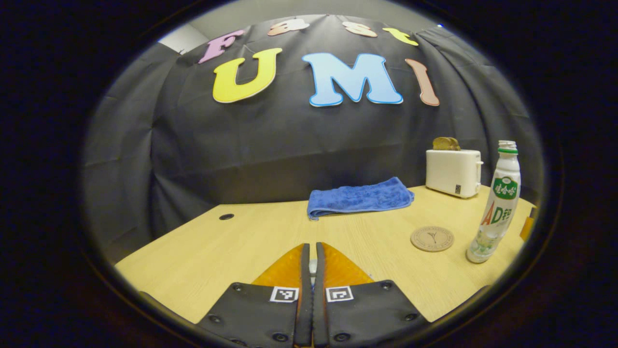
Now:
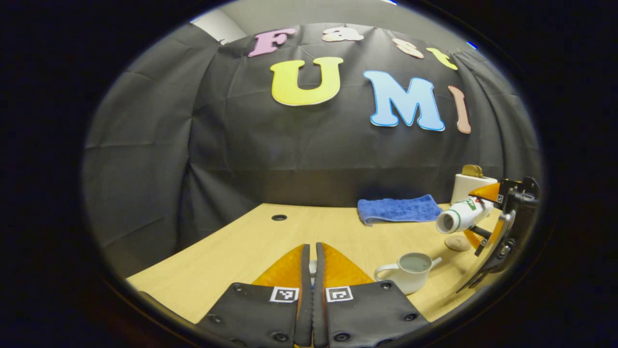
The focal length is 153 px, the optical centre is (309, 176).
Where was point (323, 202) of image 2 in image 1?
[275, 197]
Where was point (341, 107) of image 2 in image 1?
[279, 95]
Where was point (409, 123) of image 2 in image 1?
[357, 98]
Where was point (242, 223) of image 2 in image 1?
[192, 224]
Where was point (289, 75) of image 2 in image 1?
[229, 74]
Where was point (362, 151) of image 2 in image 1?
[304, 137]
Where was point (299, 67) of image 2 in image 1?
[239, 65]
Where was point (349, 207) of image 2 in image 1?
[302, 200]
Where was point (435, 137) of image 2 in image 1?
[392, 111]
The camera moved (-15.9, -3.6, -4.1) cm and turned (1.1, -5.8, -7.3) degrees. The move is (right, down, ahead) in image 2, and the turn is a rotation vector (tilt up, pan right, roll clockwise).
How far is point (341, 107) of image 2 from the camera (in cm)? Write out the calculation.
Same point in image 1: (279, 95)
Lens distortion: too large to triangulate
Estimated depth ≈ 57.4 cm
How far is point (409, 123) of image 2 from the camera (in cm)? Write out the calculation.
Same point in image 1: (357, 98)
Lens distortion: too large to triangulate
Estimated depth ≈ 52.2 cm
